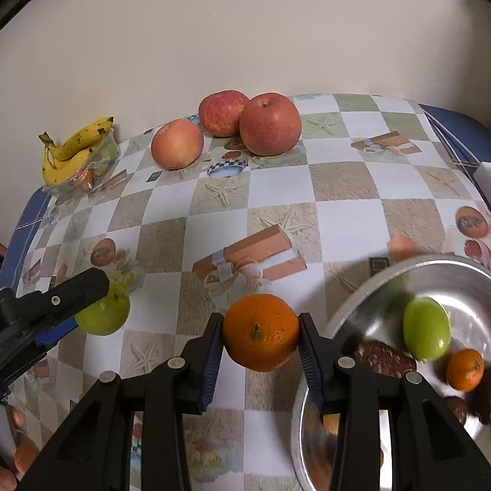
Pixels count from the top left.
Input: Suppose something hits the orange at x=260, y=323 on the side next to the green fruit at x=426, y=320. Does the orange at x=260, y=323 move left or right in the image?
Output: Left
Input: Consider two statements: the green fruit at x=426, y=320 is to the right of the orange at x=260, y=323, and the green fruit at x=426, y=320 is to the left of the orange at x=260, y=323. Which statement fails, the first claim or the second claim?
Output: The second claim
